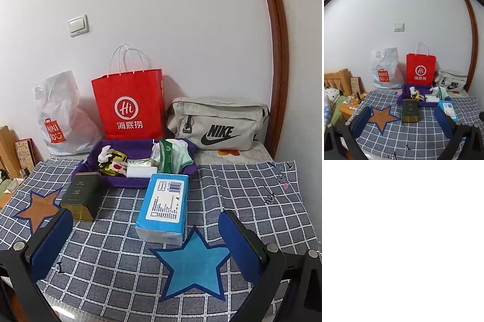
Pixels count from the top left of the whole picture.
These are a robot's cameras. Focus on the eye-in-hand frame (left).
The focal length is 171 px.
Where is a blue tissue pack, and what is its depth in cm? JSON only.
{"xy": [165, 208], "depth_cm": 32.5}
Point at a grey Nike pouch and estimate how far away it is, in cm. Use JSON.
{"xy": [219, 123], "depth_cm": 52.3}
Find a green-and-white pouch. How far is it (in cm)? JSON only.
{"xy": [167, 156], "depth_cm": 47.9}
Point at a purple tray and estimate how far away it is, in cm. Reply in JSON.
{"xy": [137, 149], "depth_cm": 61.8}
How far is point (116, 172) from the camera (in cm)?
49.4
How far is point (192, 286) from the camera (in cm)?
22.9
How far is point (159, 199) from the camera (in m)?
0.346
